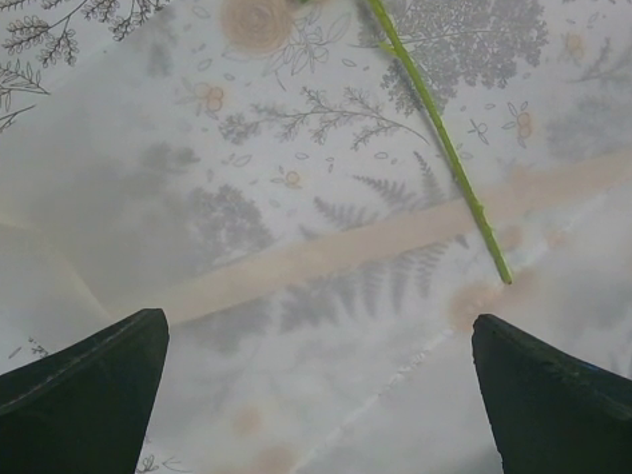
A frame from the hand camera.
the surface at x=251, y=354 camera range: 336 mm.
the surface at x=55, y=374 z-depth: 94 mm.
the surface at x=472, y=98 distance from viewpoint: 342 mm.
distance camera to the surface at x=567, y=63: 354 mm.
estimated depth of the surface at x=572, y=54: 354 mm.
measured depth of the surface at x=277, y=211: 324 mm.
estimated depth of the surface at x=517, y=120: 353 mm.
